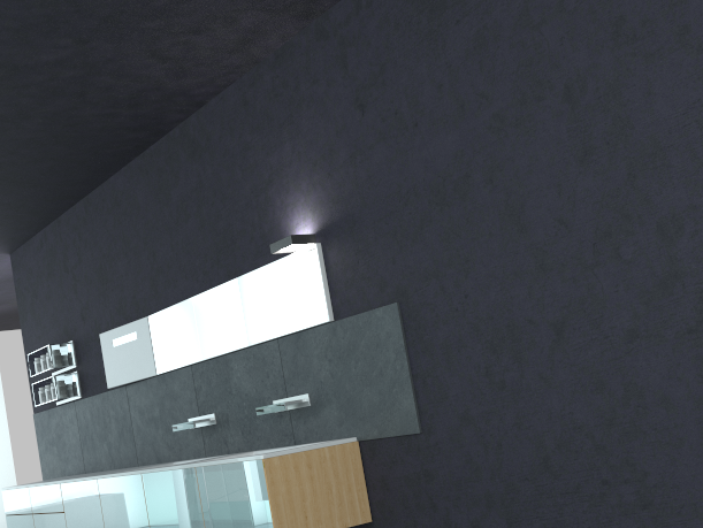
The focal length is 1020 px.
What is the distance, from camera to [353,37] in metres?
6.43

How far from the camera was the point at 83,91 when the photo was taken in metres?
7.25

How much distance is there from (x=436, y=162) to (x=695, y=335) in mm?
1903

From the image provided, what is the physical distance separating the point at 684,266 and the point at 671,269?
67mm

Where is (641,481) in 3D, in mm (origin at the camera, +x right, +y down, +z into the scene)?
(1372, 1029, 4797)

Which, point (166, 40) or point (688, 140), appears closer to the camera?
point (688, 140)

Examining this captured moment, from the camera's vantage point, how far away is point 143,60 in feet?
22.6

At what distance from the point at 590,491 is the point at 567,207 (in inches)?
55.8

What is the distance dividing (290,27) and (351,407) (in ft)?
8.25

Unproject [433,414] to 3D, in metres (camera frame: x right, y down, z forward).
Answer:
(0.48, 0.89, 6.00)

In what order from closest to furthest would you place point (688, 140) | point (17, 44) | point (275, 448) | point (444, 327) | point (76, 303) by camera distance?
point (688, 140) → point (444, 327) → point (17, 44) → point (275, 448) → point (76, 303)

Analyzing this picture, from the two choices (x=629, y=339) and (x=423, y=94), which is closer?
(x=629, y=339)

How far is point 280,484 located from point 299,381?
1.06 metres

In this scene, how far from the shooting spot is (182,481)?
23.2 feet

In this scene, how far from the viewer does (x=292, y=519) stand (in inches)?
244

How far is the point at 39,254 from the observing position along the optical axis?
11270mm

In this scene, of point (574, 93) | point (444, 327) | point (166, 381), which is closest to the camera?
point (574, 93)

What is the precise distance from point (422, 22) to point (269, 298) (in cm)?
237

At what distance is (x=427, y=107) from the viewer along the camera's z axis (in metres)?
5.91

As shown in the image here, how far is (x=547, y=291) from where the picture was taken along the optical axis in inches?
206

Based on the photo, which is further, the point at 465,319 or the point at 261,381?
the point at 261,381

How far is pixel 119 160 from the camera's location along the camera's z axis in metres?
9.07

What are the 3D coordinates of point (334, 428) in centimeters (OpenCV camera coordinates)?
(-12, 111, 680)
